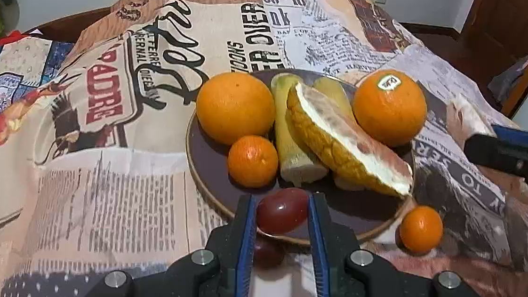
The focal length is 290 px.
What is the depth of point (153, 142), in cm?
22.3
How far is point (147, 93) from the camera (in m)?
0.27
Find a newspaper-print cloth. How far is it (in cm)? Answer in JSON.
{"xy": [49, 213], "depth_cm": 16.0}
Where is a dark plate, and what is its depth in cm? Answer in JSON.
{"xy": [368, 213], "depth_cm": 20.3}
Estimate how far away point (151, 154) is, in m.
0.22
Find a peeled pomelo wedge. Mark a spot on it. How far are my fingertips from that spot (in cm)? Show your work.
Where the fingertips would meet: at (283, 205), depth ≈ 13.1 cm
Peeled pomelo wedge: at (342, 145), depth ≈ 17.9 cm
Forward = object depth - fingertip depth = 17.9 - 13.1 = 4.8 cm
Right of the fingertips ≈ 3.7 cm
Down from the fingertips ≈ -2.5 cm
Distance = sqrt(forward^2 + right^2 + down^2) = sqrt(4.8^2 + 3.7^2 + (-2.5)^2) = 6.6 cm
